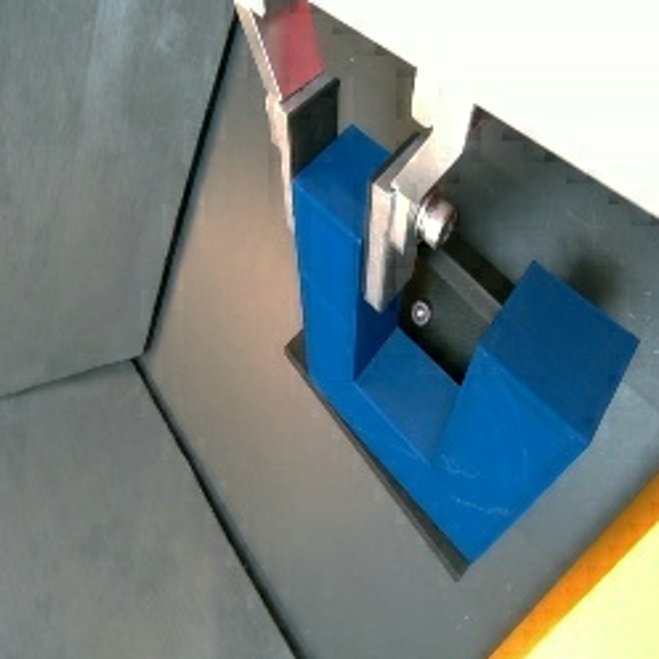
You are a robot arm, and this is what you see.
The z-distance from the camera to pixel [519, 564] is 200 mm.
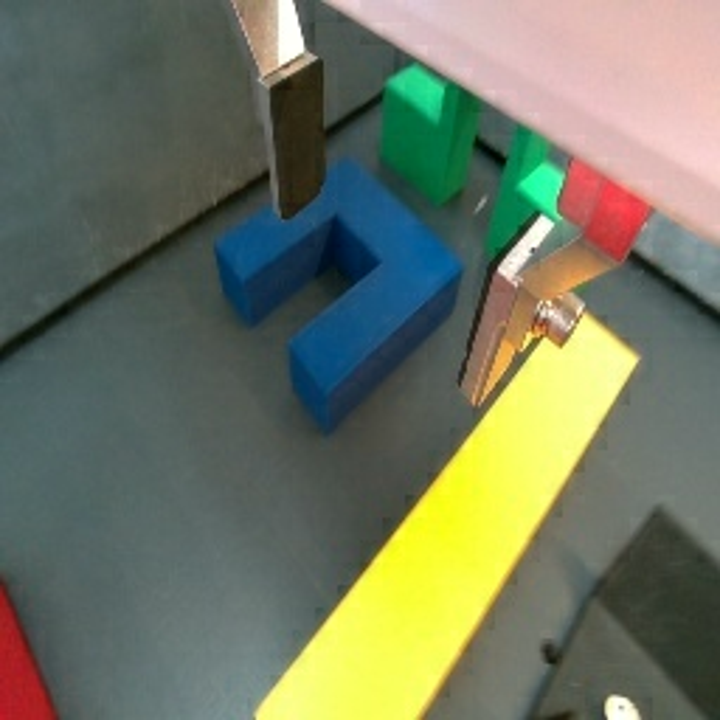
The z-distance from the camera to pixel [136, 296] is 264 mm.
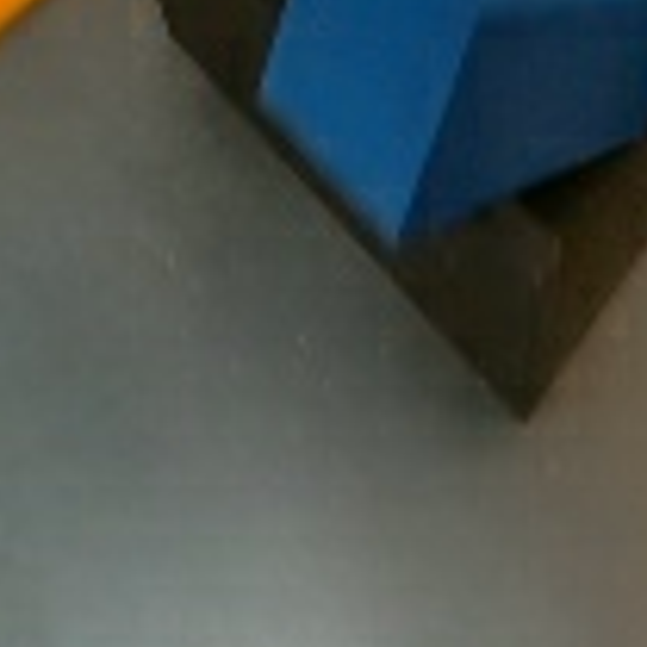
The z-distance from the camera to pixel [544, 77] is 153 mm.
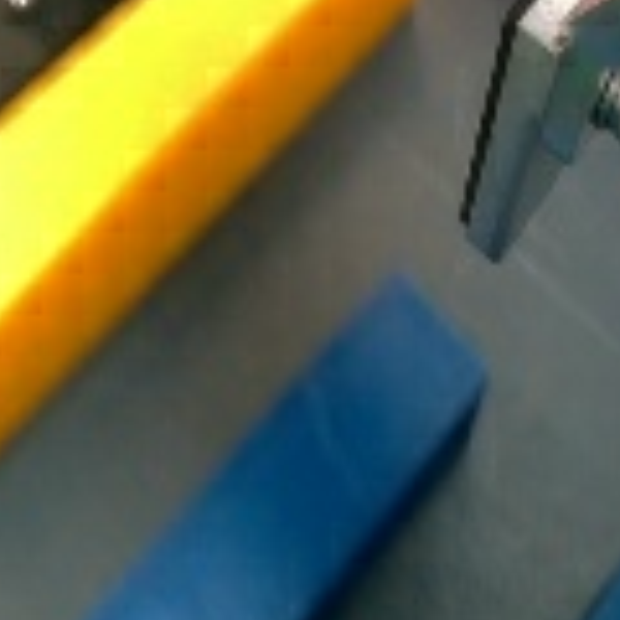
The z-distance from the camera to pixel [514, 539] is 206 mm.
